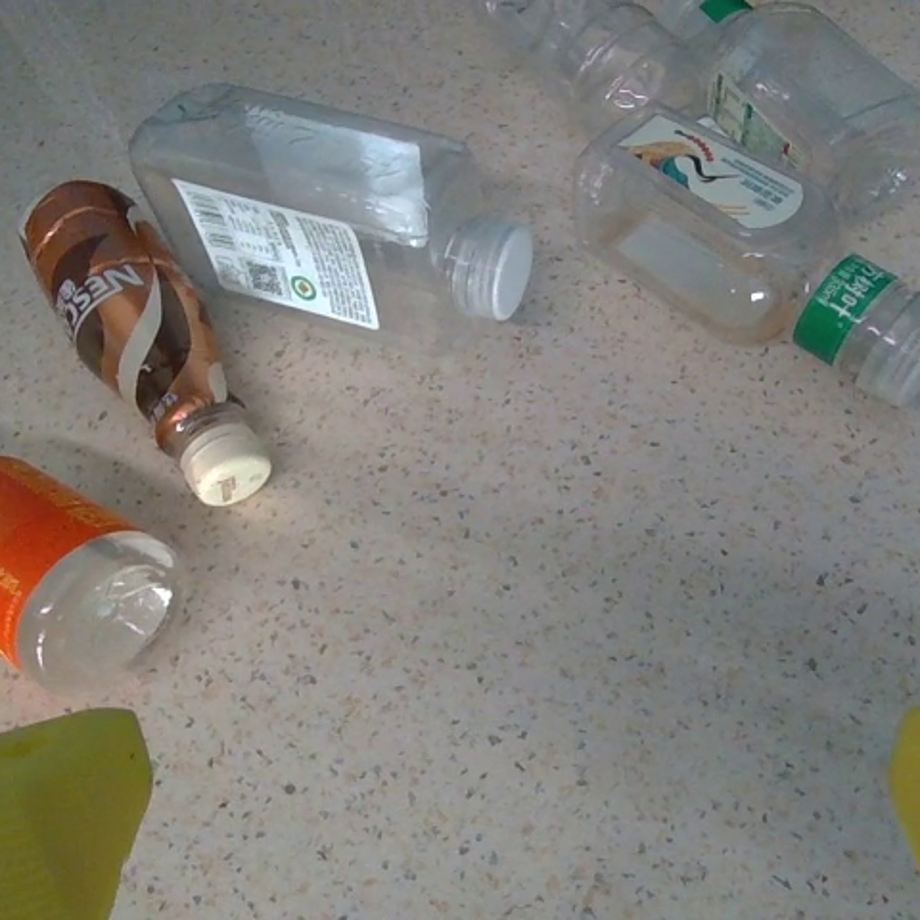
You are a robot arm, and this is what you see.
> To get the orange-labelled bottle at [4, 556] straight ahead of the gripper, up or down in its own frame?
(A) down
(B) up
(A)
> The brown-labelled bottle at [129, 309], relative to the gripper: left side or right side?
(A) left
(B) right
(A)
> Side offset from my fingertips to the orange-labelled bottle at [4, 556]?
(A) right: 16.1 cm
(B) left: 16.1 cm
(B)
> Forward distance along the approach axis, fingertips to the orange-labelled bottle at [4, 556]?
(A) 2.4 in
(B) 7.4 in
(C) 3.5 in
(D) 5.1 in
(D)
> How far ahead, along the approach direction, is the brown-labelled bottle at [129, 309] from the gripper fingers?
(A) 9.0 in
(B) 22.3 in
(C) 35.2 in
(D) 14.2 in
(A)
